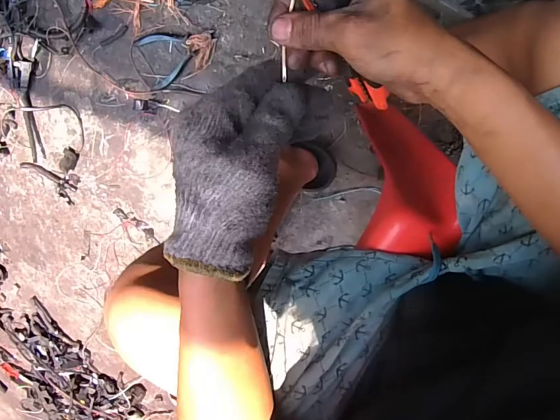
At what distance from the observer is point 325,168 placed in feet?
2.315

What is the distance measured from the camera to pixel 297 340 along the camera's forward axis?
355 mm

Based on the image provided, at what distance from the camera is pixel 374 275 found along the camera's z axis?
0.376 metres

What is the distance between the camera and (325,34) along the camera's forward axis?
8.12 inches

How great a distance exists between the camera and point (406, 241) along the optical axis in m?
0.377

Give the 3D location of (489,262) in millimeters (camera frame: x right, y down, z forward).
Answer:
(181, 47, 320)

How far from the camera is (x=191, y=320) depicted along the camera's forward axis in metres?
0.275

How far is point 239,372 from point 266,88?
0.646ft

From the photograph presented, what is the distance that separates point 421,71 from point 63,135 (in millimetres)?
779

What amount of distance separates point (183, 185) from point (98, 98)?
60.9 cm

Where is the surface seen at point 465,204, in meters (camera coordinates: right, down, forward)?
(0.173, -0.005, 0.352)

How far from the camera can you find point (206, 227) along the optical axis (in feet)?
0.804

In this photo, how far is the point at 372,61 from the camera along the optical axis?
19.9 centimetres

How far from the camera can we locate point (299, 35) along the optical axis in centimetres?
22.3

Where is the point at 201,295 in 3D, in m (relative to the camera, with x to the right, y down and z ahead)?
(-0.055, 0.057, 0.270)

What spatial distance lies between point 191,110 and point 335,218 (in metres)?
0.606

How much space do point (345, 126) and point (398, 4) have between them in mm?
552

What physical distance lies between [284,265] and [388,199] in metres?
0.126
